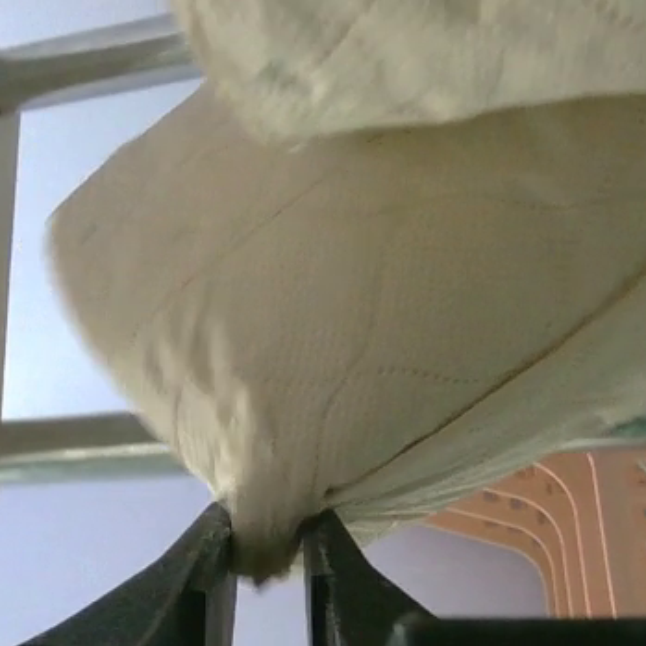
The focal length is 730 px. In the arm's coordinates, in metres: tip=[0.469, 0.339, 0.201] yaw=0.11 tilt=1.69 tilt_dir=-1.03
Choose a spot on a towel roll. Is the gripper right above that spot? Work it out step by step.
Towel roll: at (400, 273)
Spot straight below the gripper: (403, 511)
Offset right in the image ≈ -0.024 m
Offset up in the image ≈ -0.039 m, ignoring height (the point only appears above the landing spot because of the viewpoint)
Image right, in the arm's axes = (cos(yaw), sin(yaw)) = (cos(0.11), sin(0.11)) = (0.994, 0.110)
Image up, in the arm's axes = (-sin(yaw), cos(yaw)) = (-0.110, 0.994)
Move = offset right · image right + offset up · image up = -0.024 · (0.994, 0.110) + (-0.039) · (-0.110, 0.994) = (-0.020, -0.041) m
New position = tip + move = (0.469, 0.339) + (-0.020, -0.041) = (0.449, 0.298) m
Distance to move = √((-0.020)² + (-0.041)²) = 0.046 m
Lined up (within 0.02 m)? 0.046 ≥ 0.02, so no
